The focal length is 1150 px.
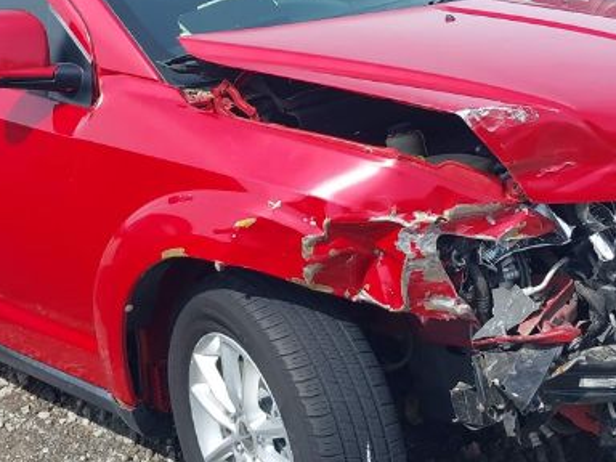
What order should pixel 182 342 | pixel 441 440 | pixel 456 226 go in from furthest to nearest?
pixel 441 440 → pixel 182 342 → pixel 456 226

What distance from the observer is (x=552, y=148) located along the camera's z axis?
8.16 ft

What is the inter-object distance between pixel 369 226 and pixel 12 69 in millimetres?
1119

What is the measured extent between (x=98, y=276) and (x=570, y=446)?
151cm

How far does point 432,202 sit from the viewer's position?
246 centimetres

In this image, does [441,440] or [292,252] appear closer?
[292,252]

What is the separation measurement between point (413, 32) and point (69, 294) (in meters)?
1.21

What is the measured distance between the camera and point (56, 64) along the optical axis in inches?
122

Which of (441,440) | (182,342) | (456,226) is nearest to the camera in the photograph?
(456,226)

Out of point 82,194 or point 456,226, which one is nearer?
point 456,226

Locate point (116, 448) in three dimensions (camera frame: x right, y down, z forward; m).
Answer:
(-0.63, 0.71, 3.77)

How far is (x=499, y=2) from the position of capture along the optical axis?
3.53 m

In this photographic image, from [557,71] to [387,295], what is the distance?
0.70 m

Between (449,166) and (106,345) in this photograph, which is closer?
(449,166)

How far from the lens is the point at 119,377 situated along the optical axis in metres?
3.19

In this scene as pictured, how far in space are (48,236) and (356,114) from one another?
37.9 inches

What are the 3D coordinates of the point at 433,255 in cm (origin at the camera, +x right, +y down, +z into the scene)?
(27, 5, 245)

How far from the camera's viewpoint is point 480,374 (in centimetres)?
258

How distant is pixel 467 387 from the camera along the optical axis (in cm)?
262

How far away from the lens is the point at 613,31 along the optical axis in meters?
3.09

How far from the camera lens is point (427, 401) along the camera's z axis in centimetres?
280

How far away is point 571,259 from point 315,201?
59 centimetres

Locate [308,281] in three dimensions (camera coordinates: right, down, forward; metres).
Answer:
(0.00, 0.11, 2.55)
